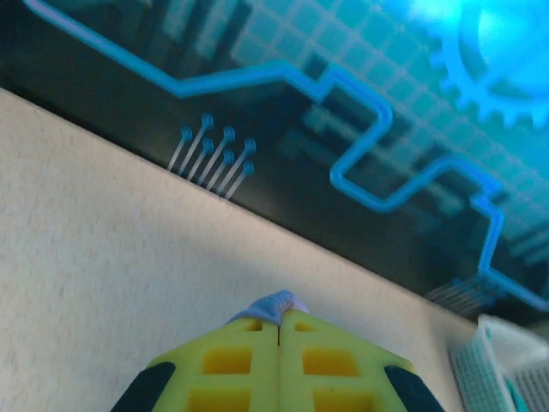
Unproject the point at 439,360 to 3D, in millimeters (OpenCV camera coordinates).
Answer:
(327, 306, 654)

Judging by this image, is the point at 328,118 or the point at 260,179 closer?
the point at 328,118

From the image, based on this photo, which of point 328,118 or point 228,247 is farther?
point 228,247

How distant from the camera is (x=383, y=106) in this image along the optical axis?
1.474 ft

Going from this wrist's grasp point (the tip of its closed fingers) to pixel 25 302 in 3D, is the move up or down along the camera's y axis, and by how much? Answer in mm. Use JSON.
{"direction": "down", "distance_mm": 70}

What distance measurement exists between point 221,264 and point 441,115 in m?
0.379

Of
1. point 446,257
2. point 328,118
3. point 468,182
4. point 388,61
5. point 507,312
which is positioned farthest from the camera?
point 507,312

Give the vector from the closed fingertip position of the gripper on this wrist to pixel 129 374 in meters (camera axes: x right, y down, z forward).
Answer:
(-0.163, 0.153, 0.274)

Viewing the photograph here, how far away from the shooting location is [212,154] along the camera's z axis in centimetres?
53.5

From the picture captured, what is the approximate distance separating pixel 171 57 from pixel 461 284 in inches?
27.07

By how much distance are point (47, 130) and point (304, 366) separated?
557mm

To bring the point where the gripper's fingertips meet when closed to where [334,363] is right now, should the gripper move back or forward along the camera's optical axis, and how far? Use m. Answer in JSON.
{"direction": "back", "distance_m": 0.021}

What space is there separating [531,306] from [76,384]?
0.850m

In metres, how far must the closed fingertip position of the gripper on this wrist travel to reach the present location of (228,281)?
0.424

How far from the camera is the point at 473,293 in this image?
710mm

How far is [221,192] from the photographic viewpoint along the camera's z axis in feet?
1.938

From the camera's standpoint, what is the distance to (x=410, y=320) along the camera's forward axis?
2.222ft

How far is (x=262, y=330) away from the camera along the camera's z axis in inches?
3.06

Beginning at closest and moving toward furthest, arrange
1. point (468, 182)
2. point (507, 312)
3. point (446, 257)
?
point (468, 182)
point (446, 257)
point (507, 312)

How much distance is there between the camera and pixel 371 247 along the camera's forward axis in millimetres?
646

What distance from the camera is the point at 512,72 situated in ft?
1.311

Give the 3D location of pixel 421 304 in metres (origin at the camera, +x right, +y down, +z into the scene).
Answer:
(0.323, 0.216, 0.727)

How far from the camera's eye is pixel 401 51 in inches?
15.65

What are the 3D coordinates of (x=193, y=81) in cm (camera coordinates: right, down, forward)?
(-11.1, -16.9, 45.5)

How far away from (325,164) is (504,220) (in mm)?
324

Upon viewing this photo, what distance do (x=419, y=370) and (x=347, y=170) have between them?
398mm
